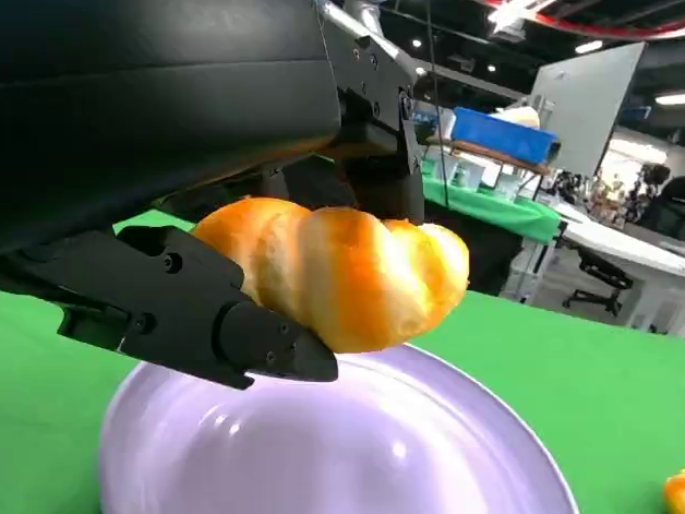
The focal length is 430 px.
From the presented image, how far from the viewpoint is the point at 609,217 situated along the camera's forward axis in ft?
16.757

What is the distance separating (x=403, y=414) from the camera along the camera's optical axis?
240mm

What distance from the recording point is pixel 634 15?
5135 millimetres

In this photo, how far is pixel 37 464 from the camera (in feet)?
0.525

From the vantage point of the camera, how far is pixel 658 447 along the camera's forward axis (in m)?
0.284

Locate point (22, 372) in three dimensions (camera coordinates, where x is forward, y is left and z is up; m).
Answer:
(0.203, 0.151, -0.055)

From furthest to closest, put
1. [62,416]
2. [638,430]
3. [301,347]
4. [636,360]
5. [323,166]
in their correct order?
[323,166] > [636,360] > [638,430] > [62,416] > [301,347]

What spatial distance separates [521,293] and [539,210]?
7.56 inches

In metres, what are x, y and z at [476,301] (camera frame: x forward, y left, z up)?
(0.492, -0.153, -0.052)

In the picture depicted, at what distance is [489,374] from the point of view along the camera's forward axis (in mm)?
326

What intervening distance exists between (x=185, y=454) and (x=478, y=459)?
141 millimetres

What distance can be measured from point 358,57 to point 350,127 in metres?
0.018

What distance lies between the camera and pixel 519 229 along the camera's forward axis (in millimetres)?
919

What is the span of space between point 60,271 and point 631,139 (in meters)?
6.591

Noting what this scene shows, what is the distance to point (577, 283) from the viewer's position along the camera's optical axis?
3.777 metres

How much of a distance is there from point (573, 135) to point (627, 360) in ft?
3.441

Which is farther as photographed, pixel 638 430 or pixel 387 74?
pixel 638 430

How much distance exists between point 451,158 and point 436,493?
844 millimetres

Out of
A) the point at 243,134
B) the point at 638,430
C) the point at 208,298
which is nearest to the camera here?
the point at 243,134

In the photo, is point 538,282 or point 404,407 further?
point 538,282

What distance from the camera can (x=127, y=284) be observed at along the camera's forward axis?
0.263 feet

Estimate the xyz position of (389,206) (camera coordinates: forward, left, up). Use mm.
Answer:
(148, -16, 17)

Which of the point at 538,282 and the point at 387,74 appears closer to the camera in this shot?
the point at 387,74
